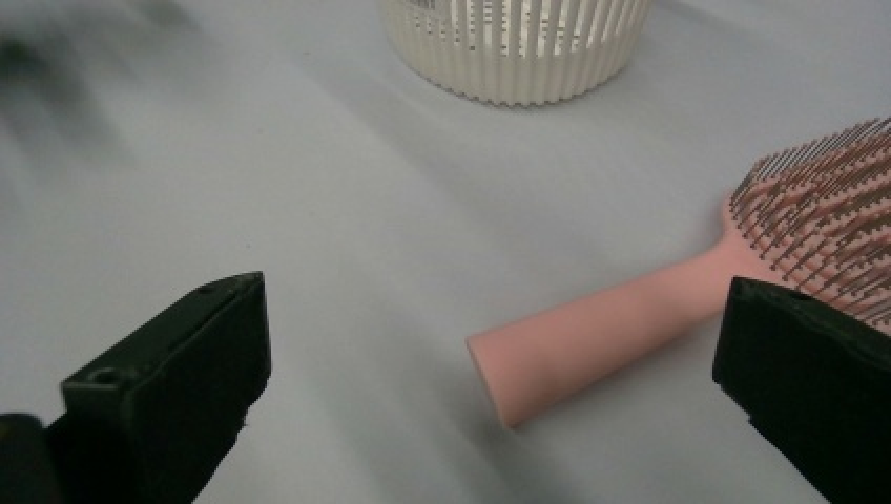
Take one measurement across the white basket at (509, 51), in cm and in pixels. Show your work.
Actual size ≈ 11.9 cm
Edge pixels: (398, 52), (631, 52)
Size in pixels = 631 − 398 = 233 px
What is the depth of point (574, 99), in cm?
23.4
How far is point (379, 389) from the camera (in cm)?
16.3
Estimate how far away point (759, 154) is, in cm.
20.5
